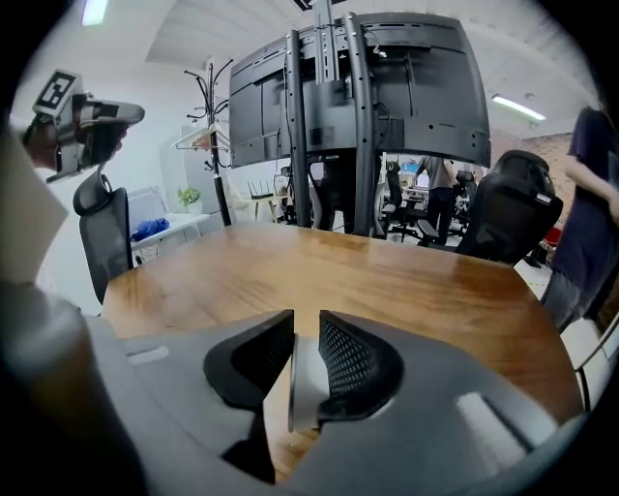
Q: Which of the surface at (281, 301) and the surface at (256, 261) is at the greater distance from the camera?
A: the surface at (256, 261)
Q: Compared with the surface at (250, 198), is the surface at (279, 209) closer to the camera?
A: no
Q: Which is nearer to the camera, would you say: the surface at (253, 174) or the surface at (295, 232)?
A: the surface at (295, 232)
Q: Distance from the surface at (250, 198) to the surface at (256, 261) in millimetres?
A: approx. 1678 millimetres
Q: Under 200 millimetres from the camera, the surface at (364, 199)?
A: no
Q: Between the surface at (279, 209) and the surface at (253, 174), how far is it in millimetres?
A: approx. 1140 millimetres
